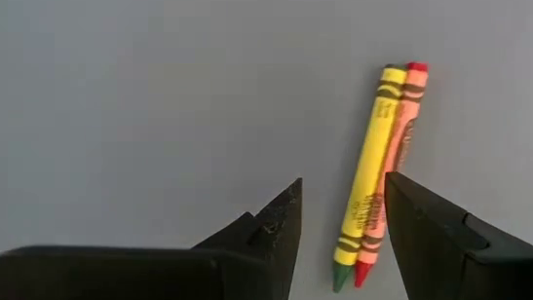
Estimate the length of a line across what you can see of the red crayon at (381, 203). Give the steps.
Real size: about 9.6 cm
Endpoints: (360, 286), (419, 63)
Size in pixels = sqrt((419 - 360)^2 + (286 - 63)^2) = 231 px
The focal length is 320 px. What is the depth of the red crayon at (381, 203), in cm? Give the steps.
Distance from the camera = focal length * real size / size in pixels = 320 * 9.6 / 231 = 13.3 cm
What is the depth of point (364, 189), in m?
0.123
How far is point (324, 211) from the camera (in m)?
0.130
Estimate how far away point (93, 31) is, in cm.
10.5
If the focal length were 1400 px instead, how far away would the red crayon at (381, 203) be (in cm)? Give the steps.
Distance from the camera = focal length * real size / size in pixels = 1400 * 9.6 / 231 = 58.2 cm
